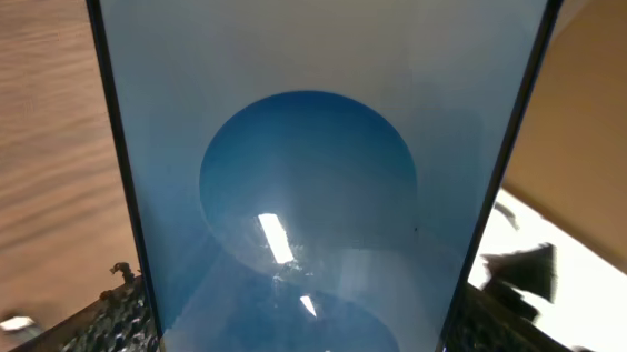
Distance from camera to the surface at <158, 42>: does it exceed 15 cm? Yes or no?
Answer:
No.
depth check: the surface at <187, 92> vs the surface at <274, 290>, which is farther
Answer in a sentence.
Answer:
In terms of distance to the camera, between the surface at <187, 92> and the surface at <274, 290> the larger belongs to the surface at <274, 290>.
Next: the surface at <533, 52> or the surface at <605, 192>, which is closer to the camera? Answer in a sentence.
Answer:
Between the surface at <605, 192> and the surface at <533, 52>, the nearer to the camera turns out to be the surface at <533, 52>.
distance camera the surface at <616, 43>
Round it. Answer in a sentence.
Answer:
The surface at <616, 43> has a depth from the camera of 58 cm.
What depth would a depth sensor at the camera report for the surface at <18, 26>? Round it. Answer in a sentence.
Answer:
The surface at <18, 26> lies at roughly 11 cm from the camera.
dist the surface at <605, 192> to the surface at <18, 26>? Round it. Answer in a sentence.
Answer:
Between the surface at <605, 192> and the surface at <18, 26>, the distance is 86 cm.
